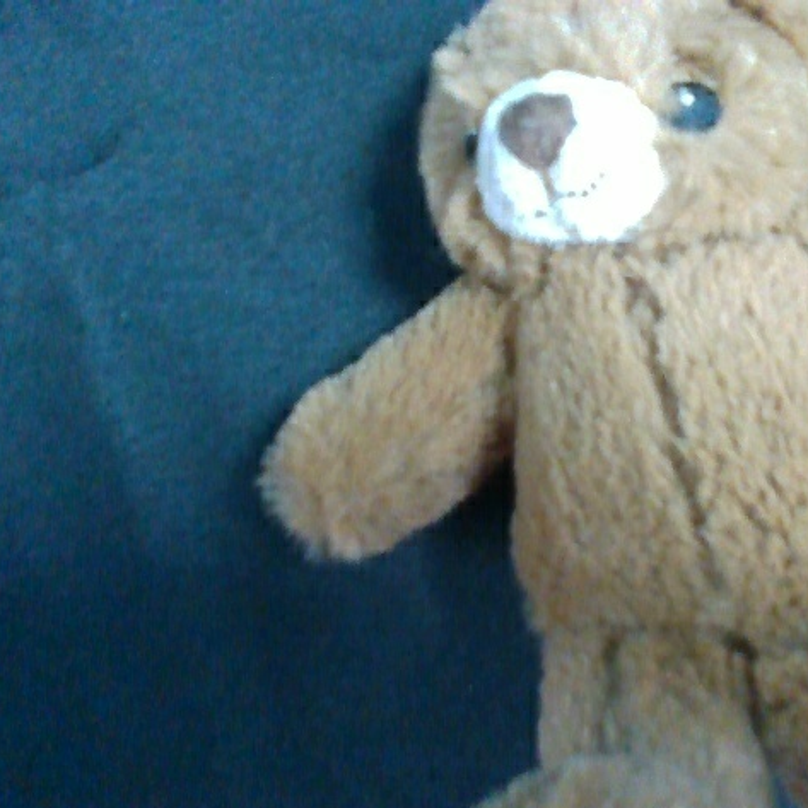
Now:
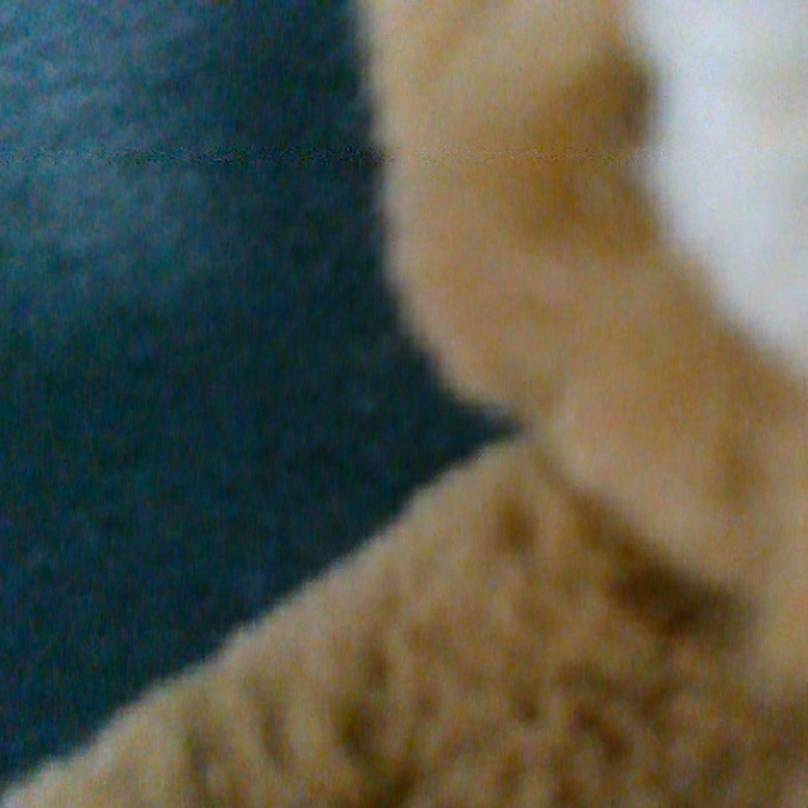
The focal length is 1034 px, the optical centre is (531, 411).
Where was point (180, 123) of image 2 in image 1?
[319, 226]
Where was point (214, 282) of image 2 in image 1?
[336, 273]
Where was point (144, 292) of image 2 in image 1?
[315, 279]
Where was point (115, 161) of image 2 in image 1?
[301, 240]
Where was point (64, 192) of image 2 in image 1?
[286, 252]
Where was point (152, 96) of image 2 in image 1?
[310, 219]
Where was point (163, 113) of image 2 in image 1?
[313, 224]
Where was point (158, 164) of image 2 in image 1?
[314, 239]
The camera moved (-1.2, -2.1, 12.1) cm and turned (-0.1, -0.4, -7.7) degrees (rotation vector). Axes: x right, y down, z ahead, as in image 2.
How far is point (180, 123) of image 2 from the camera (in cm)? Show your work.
Same point in image 1: (319, 226)
Lens distortion: small
Without the rotation = (319, 226) rotated by (0.1, 0.4, 7.7) degrees = (353, 198)
Shift in x = 353 − 180 = 173 px
Pixels from centre = 353 − 531 = -178 px
Depth = (focal length × move right − pixels from centre × move ahead) ÷ shift = (1034 × (-1.2) − (-178) × 12.1) ÷ 173 = (-1240.8 − (-2153.8)) ÷ 173 = 913 ÷ 173 = 5.3 cm
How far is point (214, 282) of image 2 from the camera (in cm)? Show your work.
Same point in image 1: (336, 273)
Lens distortion: small
Without the rotation = (336, 273) rotated by (0.1, 0.4, 7.7) degrees = (364, 247)
Shift in x = 364 − 214 = 150 px
Pixels from centre = 364 − 531 = -167 px
Depth = (focal length × move right − pixels from centre × move ahead) ÷ shift = (1034 × (-1.2) − (-167) × 12.1) ÷ 150 = (-1240.8 − (-2020.7)) ÷ 150 = 779.9 ÷ 150 = 5.2 cm
